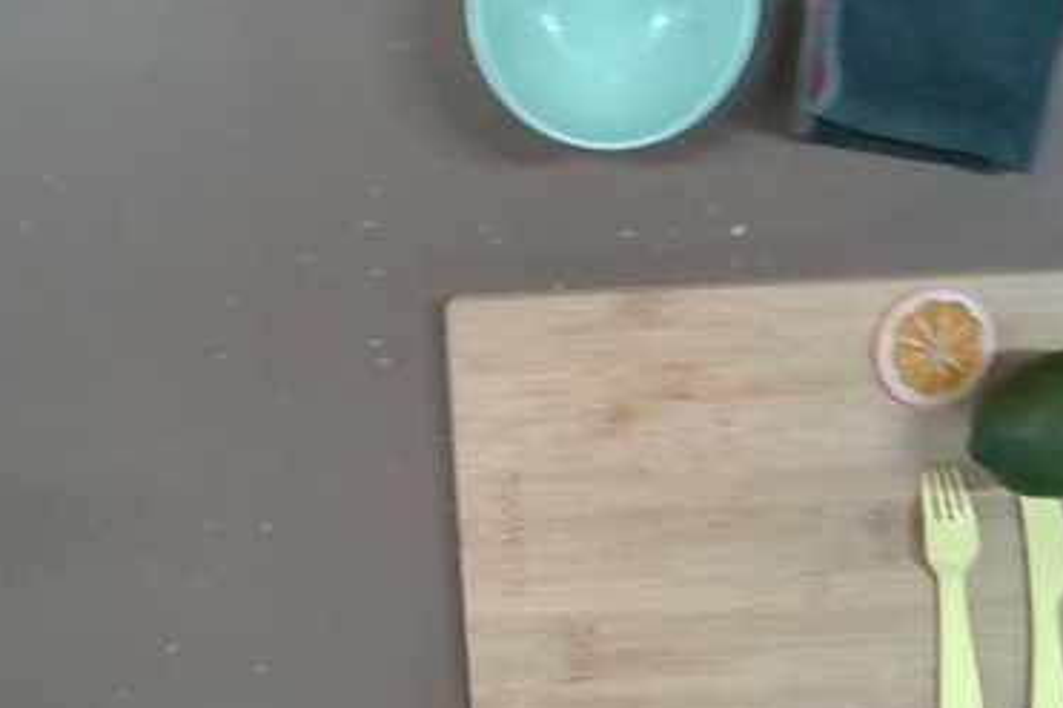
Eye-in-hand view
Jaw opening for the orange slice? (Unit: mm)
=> Around 57 mm.
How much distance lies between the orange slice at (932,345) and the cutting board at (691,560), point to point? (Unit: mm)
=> Around 157 mm.
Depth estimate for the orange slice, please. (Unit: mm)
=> Around 527 mm.
